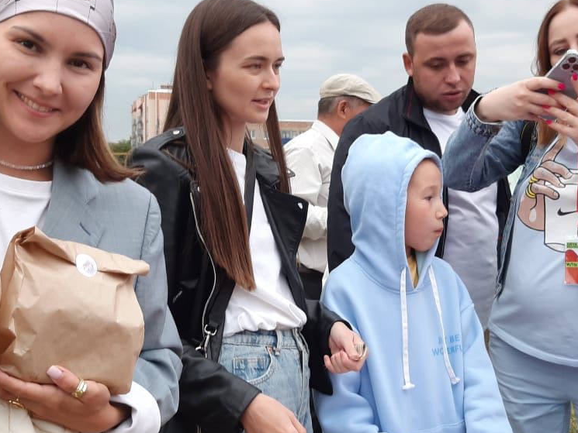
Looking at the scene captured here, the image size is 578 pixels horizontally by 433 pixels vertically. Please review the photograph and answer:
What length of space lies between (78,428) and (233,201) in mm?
975

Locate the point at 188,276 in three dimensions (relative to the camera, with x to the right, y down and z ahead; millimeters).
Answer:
(-268, 160, 2157)

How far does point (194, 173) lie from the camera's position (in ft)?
7.19

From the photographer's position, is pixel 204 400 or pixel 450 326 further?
pixel 450 326

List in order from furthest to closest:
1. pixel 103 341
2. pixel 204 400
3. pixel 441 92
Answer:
pixel 441 92, pixel 204 400, pixel 103 341

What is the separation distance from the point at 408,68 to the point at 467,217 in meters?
0.81

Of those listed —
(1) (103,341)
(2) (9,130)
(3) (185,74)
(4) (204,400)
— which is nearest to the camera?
(1) (103,341)

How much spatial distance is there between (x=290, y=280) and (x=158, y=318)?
709 millimetres

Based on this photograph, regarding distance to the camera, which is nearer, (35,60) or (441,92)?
(35,60)

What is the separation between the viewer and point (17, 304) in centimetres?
119

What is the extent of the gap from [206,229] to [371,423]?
784 mm

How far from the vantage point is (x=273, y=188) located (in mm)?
2405

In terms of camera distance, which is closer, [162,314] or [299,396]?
[162,314]

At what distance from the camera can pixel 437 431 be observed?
7.78ft

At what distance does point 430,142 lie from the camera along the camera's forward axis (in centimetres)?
359

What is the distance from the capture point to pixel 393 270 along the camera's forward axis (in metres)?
2.55

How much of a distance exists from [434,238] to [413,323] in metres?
0.30

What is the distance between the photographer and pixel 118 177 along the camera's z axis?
65.9 inches

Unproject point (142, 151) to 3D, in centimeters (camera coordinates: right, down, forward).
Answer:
(-40, -18, 222)

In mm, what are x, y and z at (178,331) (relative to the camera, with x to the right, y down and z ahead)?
(-294, 307, 2150)

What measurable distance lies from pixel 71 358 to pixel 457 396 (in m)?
1.54

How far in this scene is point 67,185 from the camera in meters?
1.59

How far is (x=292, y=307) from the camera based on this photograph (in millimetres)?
2263
